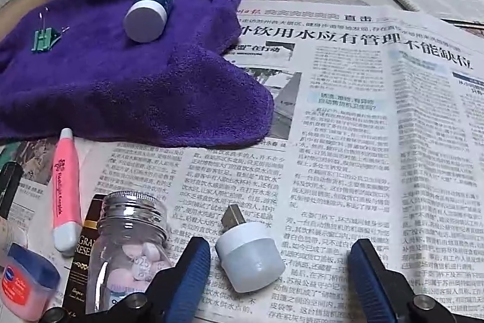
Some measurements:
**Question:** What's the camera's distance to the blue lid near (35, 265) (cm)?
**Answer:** 10.2 cm

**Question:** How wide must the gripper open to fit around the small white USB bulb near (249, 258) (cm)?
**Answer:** 2.2 cm

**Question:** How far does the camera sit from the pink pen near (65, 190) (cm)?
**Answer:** 13.2 cm

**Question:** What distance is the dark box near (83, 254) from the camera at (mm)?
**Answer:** 113 mm

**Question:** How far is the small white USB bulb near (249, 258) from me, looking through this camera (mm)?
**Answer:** 107 mm

